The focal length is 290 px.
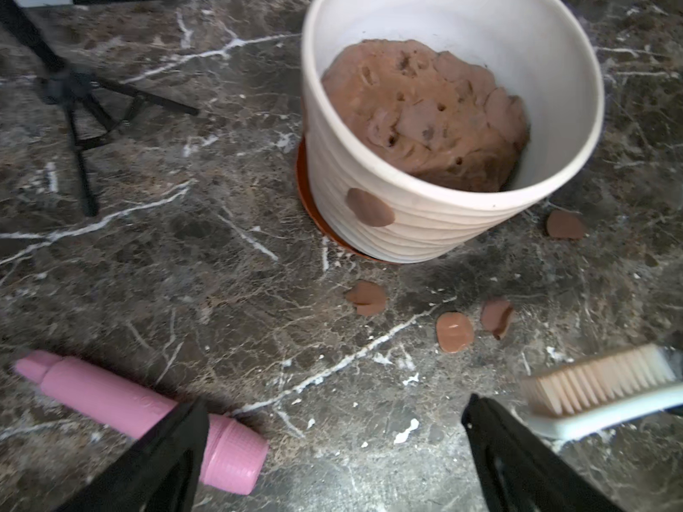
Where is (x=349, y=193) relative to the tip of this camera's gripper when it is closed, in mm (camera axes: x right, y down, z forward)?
(7, -88, 101)

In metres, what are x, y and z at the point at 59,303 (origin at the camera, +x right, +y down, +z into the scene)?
(-0.285, 0.045, 0.286)

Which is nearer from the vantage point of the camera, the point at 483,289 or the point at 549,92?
the point at 549,92

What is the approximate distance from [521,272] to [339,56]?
0.291 m

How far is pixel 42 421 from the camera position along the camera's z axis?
0.260m

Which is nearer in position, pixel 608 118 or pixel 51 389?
pixel 51 389

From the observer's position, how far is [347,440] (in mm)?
279

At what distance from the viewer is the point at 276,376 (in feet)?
0.942

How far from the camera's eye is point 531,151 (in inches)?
9.53

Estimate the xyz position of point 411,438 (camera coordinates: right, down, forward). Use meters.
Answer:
(0.067, 0.165, 0.285)

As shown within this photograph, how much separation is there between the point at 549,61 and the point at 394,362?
11.15 inches

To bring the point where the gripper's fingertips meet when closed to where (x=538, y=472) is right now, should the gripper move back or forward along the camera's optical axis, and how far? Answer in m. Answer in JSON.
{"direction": "back", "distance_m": 0.029}

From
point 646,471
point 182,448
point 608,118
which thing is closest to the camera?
point 182,448

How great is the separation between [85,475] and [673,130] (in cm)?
79.5

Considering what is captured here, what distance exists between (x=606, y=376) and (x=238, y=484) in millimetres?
258

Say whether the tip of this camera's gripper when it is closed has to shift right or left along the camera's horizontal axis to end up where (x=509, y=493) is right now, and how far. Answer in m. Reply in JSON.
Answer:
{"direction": "right", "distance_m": 0.048}

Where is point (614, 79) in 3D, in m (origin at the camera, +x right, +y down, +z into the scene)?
(0.407, -0.247, 0.429)

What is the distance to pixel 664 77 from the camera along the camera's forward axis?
1.435ft

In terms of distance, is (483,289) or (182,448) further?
(483,289)

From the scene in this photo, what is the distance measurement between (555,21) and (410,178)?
0.623 ft

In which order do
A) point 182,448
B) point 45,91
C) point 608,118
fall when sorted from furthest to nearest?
point 608,118 → point 45,91 → point 182,448

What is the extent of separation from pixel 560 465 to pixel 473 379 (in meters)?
0.263

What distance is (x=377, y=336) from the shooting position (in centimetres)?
30.5

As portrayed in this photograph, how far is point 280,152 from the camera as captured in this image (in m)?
0.351

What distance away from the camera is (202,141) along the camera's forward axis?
1.135 feet

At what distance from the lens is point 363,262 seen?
325mm

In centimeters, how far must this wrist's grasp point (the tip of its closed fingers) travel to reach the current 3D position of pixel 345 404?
21.0
